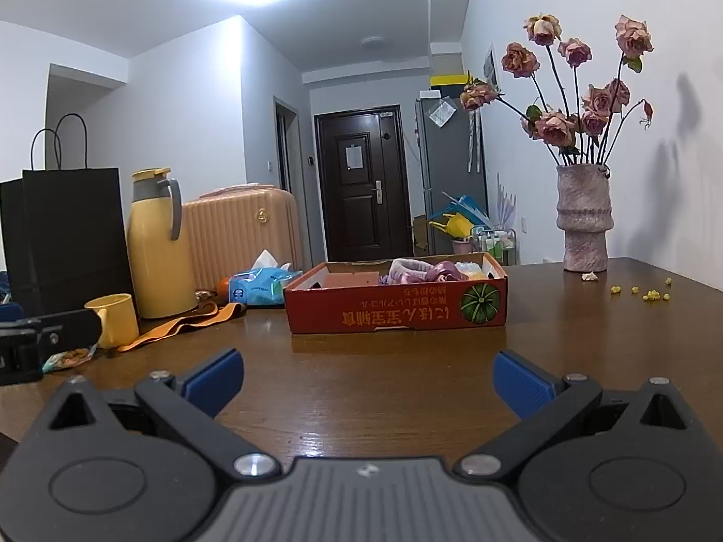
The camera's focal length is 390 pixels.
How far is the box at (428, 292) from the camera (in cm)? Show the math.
Actual span ≈ 31.8 cm
Endpoints: (285, 300), (506, 288)
Span in the image = sqrt((506 - 285)^2 + (300 - 288)^2) = 221 px
Depth = focal length * actual span / span in the image = 390 * 31.8 / 221 = 56.1 cm
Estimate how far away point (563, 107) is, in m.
1.25
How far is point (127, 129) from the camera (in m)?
3.03
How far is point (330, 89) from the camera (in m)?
4.83
